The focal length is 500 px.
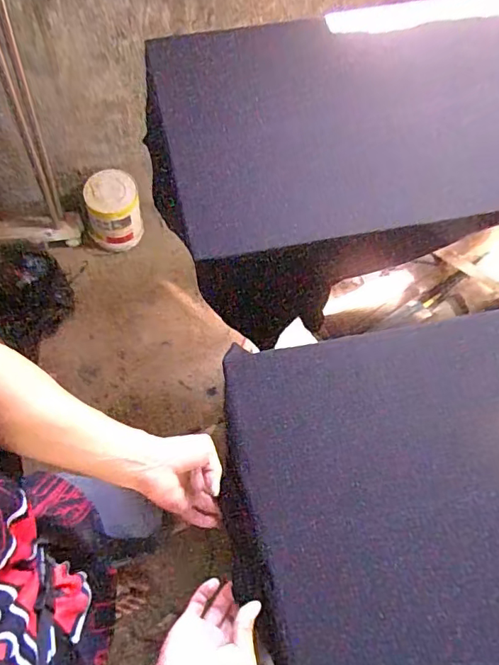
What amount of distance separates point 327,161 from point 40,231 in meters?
0.98

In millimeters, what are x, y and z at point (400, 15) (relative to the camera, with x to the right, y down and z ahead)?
(244, -537, 922)

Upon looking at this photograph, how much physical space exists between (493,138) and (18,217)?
4.250 feet

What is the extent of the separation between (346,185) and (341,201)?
3.5cm

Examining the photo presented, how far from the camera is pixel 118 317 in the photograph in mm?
1634

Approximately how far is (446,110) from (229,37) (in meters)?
0.41

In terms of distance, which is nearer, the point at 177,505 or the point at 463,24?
the point at 177,505

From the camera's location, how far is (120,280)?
5.513ft

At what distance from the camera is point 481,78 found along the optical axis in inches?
37.66

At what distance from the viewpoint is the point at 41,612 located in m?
0.43

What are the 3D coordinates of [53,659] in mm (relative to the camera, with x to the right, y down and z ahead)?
(-187, 310, 440)

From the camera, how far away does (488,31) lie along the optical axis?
0.94m

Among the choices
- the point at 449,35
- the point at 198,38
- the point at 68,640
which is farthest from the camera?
the point at 449,35

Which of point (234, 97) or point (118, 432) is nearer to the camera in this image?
point (118, 432)

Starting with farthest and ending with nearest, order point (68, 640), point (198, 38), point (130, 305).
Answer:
point (130, 305) → point (198, 38) → point (68, 640)

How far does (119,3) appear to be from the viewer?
1.15 meters

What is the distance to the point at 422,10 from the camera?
36.53 inches

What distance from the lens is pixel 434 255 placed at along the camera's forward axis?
1.50 metres

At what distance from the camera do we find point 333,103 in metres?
0.98

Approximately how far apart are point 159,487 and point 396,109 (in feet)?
2.70

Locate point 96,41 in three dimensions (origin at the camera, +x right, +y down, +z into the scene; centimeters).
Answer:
(-38.0, -70.5, 119.6)

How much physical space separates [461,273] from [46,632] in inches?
55.30

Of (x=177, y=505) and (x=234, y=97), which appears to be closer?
(x=177, y=505)
